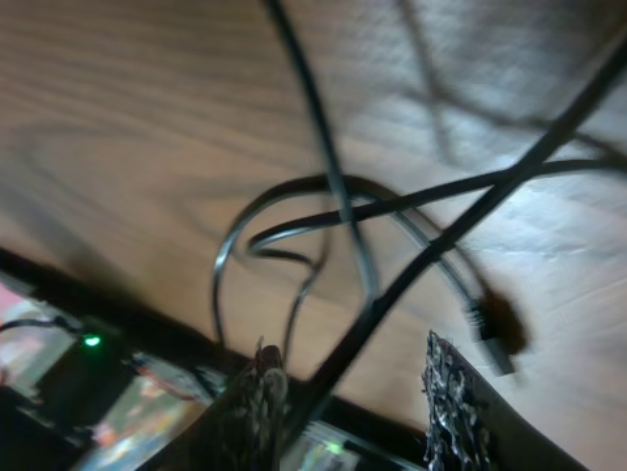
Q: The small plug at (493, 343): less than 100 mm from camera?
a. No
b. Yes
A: a
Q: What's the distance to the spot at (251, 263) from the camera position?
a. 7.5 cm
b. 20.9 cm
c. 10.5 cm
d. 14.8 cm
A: b
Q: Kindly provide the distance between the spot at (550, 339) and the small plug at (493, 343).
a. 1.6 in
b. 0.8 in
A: b
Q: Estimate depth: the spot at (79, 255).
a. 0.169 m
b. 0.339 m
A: b
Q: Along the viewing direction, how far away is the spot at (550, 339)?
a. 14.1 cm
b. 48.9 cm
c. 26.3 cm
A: a
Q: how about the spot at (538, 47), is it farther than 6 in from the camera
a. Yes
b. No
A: b
